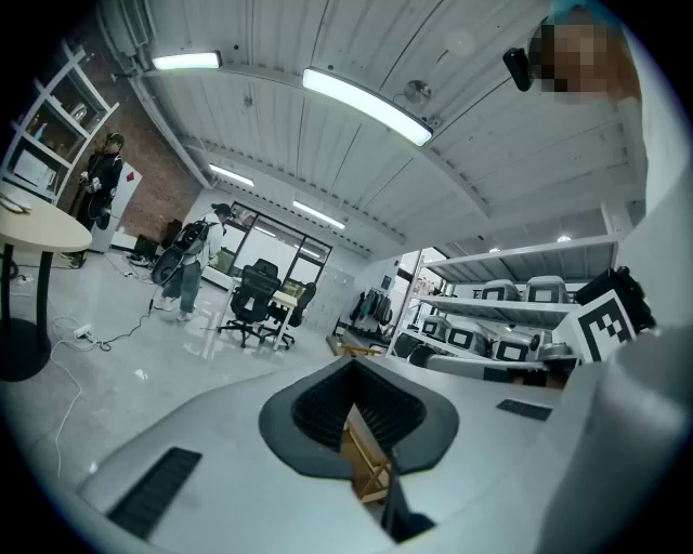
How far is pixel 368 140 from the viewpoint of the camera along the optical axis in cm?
163.1

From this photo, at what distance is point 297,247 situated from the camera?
191.67 inches

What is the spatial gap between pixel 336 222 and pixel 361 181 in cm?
110.4

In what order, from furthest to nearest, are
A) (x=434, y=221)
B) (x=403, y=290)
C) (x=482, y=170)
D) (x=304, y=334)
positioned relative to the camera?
1. (x=403, y=290)
2. (x=304, y=334)
3. (x=434, y=221)
4. (x=482, y=170)

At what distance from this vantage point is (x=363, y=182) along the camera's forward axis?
2.407 m

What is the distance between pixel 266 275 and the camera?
1924 mm

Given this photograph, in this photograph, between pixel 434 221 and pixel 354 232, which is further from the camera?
pixel 354 232

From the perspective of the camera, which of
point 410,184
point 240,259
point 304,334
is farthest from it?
point 240,259

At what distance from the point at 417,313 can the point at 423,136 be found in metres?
6.067

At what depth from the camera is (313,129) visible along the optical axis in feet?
5.480

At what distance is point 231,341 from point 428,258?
6997mm

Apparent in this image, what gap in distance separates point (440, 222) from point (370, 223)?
135.9 centimetres

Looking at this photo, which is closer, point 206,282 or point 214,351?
point 214,351

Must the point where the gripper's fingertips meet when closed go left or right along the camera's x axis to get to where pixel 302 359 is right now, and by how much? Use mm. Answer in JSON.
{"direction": "left", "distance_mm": 746}

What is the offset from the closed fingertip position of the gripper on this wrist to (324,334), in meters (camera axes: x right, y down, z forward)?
(-0.750, 1.528, 4.166)

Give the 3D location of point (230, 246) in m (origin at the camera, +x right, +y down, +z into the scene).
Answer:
(-3.562, -0.898, 4.134)

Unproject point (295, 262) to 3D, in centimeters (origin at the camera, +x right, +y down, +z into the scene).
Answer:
(-173.4, -44.0, 486.4)

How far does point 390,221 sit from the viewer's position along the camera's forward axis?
10.453 feet

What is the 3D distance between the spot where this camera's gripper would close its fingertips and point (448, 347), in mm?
1427

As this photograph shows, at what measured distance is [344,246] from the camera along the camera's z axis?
511.2 cm

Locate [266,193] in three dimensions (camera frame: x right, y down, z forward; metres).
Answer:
(-2.272, -2.247, 3.841)

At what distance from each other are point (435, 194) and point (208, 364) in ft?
11.029

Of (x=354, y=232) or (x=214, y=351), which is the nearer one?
(x=214, y=351)

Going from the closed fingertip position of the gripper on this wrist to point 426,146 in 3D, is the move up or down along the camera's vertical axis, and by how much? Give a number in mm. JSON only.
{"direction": "up", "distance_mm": 1438}

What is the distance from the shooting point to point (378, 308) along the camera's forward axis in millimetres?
4938

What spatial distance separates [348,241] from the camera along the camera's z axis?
16.791 feet

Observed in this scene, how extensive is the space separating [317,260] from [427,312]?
4.797 meters
